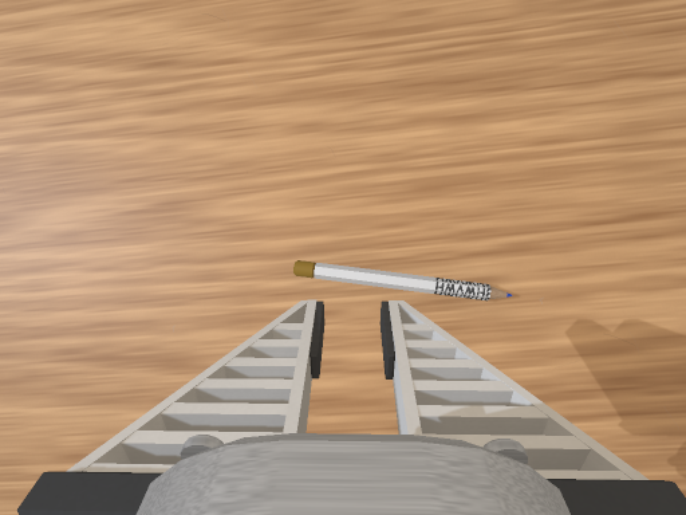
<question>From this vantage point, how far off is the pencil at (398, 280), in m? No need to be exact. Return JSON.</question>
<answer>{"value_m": 0.18}</answer>
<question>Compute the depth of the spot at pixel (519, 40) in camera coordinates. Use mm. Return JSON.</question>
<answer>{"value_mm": 186}</answer>
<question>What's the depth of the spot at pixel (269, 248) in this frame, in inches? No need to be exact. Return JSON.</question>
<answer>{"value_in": 8}</answer>
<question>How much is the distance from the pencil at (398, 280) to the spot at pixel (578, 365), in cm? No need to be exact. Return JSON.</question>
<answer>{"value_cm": 9}</answer>
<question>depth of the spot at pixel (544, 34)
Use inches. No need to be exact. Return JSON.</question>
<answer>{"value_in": 7}</answer>
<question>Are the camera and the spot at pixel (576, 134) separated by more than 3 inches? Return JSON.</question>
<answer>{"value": true}</answer>
